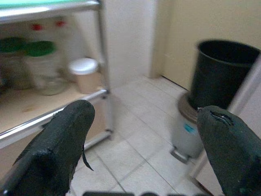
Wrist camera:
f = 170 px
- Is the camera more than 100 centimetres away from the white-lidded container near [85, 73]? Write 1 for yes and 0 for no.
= 0
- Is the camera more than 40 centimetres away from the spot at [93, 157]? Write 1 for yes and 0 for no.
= 1
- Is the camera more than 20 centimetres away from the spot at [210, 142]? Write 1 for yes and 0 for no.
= 0
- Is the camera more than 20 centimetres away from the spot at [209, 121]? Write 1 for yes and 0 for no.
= 0
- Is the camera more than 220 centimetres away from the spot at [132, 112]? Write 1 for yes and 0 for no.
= 0
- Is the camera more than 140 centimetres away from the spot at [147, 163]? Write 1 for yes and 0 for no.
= 0
